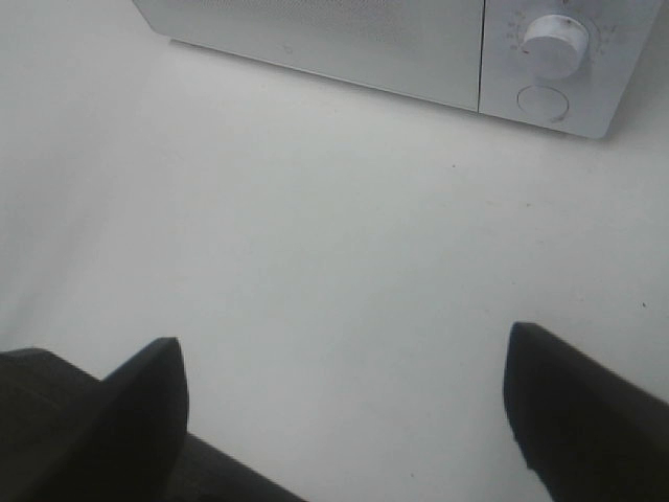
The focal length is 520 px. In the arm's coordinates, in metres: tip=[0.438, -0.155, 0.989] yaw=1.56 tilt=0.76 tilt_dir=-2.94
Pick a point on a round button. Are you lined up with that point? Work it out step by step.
Round button: at (545, 104)
Where the gripper would land if it went straight down: (398, 413)
Gap right in the picture ≈ 0.114 m
Gap up in the picture ≈ 0.200 m
Picture right, in the arm's axes = (cos(yaw), sin(yaw)) = (cos(1.56), sin(1.56)) = (0.011, 1.000)
Picture up, in the arm's axes = (-sin(yaw), cos(yaw)) = (-1.000, 0.011)
Move = gap right * picture right + gap up * picture up = 0.114 * (0.011, 1.000) + 0.200 * (-1.000, 0.011) = (-0.199, 0.116) m
Target = tip + move = (0.438, -0.155) + (-0.199, 0.116) = (0.239, -0.039) m
Distance to move = sqrt((-0.199)^2 + 0.116^2) = 0.230 m
Lined up (within 0.02 m)? 0.230 >= 0.02, so no
